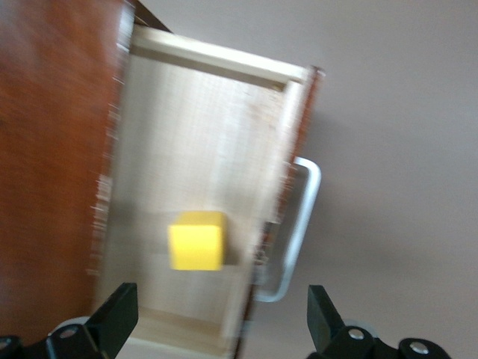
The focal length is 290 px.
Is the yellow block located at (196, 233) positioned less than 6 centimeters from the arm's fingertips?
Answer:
nope
